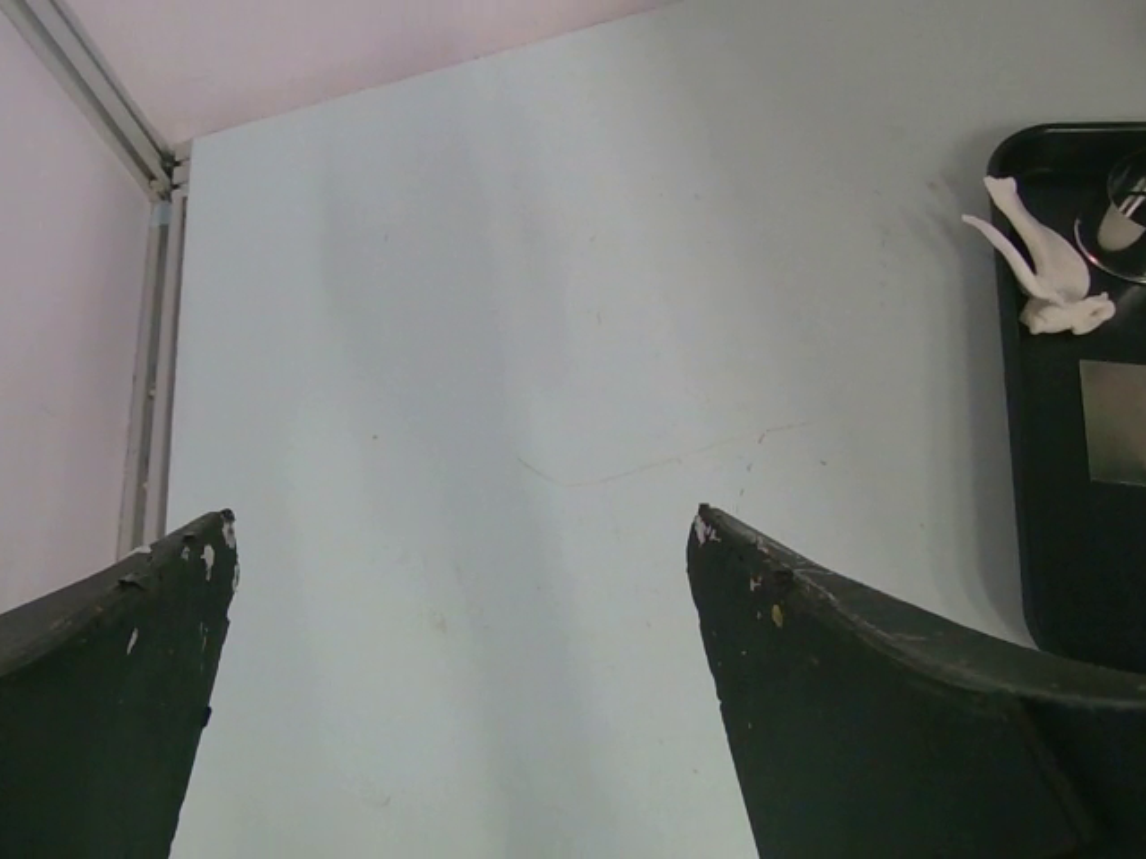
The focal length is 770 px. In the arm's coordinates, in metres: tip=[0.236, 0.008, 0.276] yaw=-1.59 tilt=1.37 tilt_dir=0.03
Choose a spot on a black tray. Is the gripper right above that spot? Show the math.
Black tray: pixel (1118, 541)
Where the gripper would land: (588, 721)
Offset right in the picture ≈ 0.261 m
Offset up in the picture ≈ 0.074 m
Picture right, in the arm's axes = (cos(yaw), sin(yaw)) = (cos(-1.59), sin(-1.59)) = (-0.019, -1.000)
Picture up, in the arm's axes = (-sin(yaw), cos(yaw)) = (1.000, -0.019)
Move = offset right × picture right + offset up × picture up = 0.261 × (-0.019, -1.000) + 0.074 × (1.000, -0.019) = (0.069, -0.262) m
Goal = tip + move = (0.236, 0.008) + (0.069, -0.262) = (0.305, -0.254) m
Distance to move = √(0.069² + (-0.262)²) = 0.271 m
Lined up (within 0.02 m)? 0.271 ≥ 0.02, so no
